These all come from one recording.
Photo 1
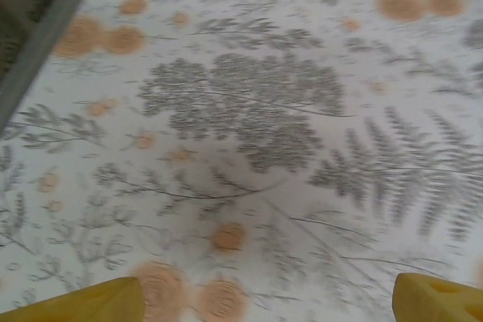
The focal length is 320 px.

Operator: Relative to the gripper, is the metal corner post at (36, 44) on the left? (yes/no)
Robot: yes
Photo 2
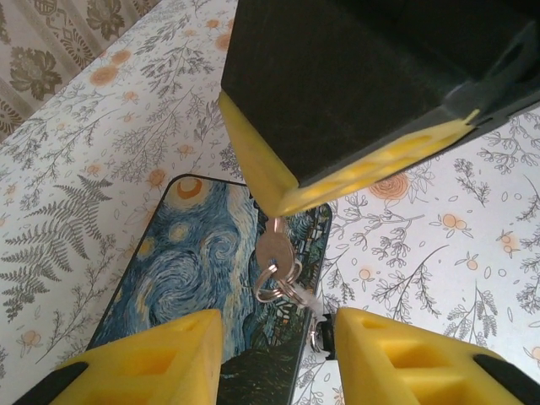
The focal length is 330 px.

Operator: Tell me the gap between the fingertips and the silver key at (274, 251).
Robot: The Euclidean distance from the gripper fingertips to the silver key at (274, 251) is 0.024 metres.
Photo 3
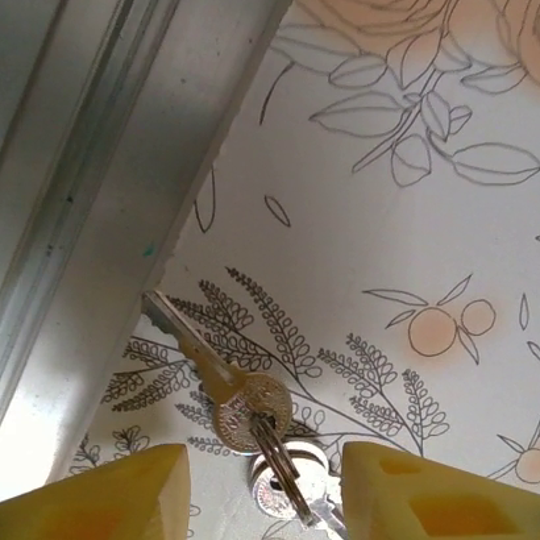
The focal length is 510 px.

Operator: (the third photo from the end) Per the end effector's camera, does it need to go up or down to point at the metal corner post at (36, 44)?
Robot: To point straight at the metal corner post at (36, 44), the robot's hand shifts in its camera picture up.
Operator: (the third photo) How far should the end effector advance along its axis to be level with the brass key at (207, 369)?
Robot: The forward offset of the brass key at (207, 369) from the gripper's fingertips along the approach axis is 0.011 metres.
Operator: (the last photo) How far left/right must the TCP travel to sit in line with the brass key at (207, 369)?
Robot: The sideways correction needed to align the end effector with the brass key at (207, 369) is 0.011 metres to the left.
